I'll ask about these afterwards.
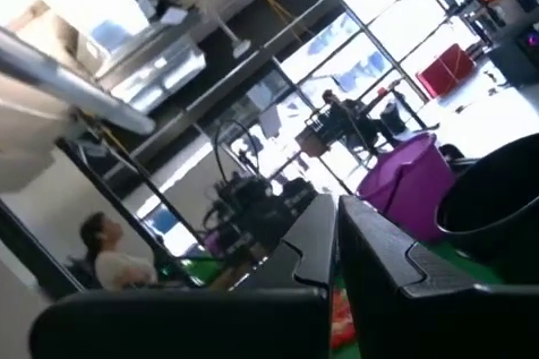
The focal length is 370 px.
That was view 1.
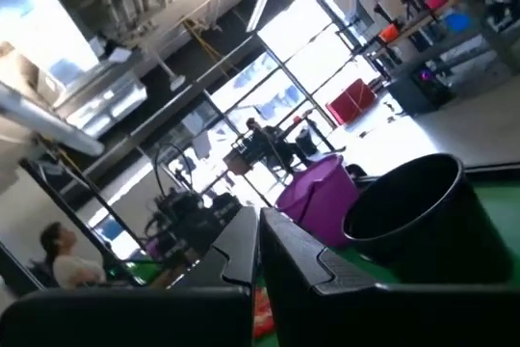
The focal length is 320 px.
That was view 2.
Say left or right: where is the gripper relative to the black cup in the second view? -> Left
